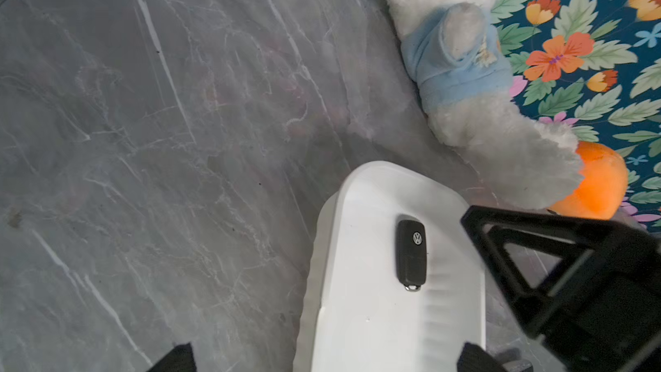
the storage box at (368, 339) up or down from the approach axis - down
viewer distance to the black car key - 28.5 centimetres
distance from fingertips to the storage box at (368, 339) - 18.5 centimetres
